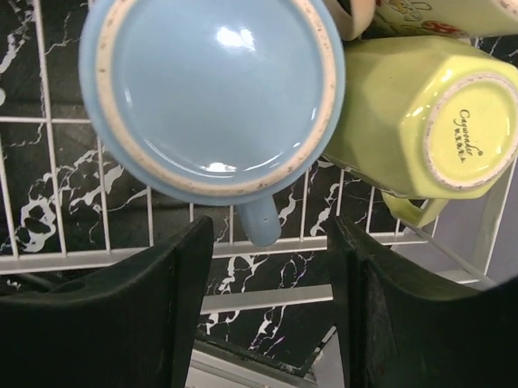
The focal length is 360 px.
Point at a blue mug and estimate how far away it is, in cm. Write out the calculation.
Location: (211, 70)
Endpoints: (90, 10), (331, 134)
Apparent size = √((331 - 90)² + (134 - 10)²) = 271 px
Actual size ≈ 9.8 cm
Distance = focal length × actual size / apparent size = 360 × 9.8 / 271 = 13.0 cm
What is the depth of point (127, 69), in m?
0.125
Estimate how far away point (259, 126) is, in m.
0.142
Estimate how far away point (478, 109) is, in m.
0.141
